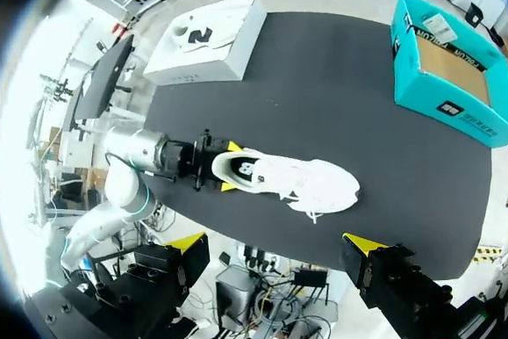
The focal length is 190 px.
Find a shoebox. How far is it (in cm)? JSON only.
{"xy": [207, 43], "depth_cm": 48.3}
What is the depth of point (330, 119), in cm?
39.7
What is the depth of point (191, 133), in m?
0.495
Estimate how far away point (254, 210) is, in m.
0.433
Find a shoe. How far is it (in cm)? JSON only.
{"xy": [316, 188], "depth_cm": 32.1}
